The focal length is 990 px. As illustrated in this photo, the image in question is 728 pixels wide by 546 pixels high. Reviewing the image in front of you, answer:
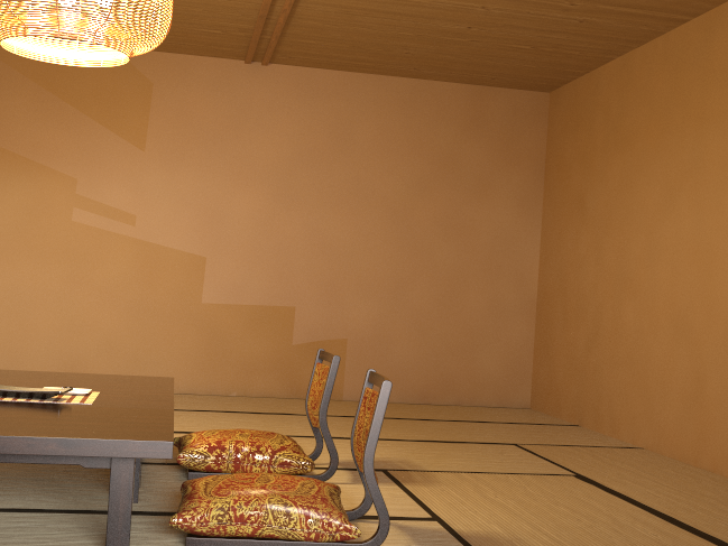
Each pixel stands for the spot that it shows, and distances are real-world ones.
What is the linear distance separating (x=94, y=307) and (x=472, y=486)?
382 cm

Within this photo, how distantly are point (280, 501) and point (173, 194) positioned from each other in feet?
15.0

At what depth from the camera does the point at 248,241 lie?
7.43 meters

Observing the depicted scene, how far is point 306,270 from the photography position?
751 cm

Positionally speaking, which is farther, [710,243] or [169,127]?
[169,127]

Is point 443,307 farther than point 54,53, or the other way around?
point 443,307

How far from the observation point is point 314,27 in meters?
6.39

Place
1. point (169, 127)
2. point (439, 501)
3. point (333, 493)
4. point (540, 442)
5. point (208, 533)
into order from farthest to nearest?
point (169, 127), point (540, 442), point (439, 501), point (333, 493), point (208, 533)

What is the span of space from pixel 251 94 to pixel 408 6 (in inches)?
78.3

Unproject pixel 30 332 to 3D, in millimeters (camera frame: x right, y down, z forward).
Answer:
(-2393, 428, 7136)

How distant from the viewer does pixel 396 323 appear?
7.63 meters

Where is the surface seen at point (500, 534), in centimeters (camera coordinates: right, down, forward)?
(48, 92, 346)

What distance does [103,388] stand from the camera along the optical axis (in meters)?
4.09

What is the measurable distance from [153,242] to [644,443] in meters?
3.72

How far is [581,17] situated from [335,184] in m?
2.43

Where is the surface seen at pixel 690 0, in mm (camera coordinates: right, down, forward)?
(1755, -1464, 5379)

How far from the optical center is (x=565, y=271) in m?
7.30

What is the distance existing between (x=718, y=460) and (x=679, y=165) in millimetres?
1709

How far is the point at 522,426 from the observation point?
21.7ft

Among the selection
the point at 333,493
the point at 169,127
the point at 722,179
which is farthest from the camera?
the point at 169,127

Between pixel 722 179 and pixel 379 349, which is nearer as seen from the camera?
pixel 722 179

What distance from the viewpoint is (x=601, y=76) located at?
22.7 feet

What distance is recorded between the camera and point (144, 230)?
7.29 m
